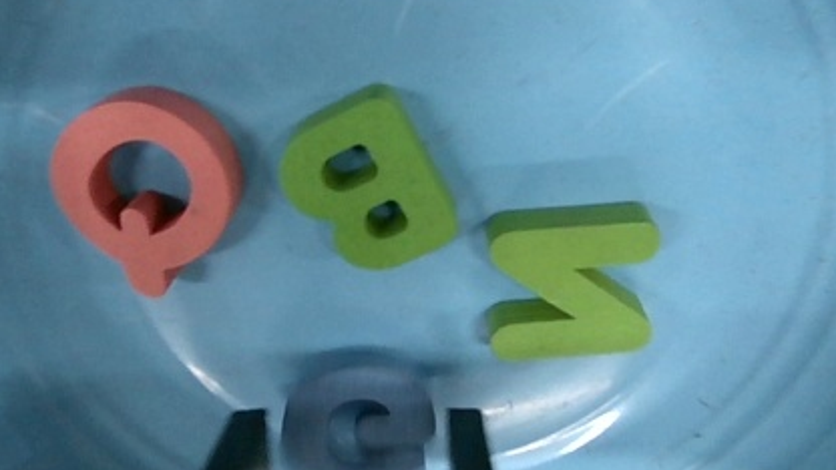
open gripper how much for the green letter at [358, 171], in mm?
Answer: Looks like 23 mm.
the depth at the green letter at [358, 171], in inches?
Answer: Maybe 5.5 in.
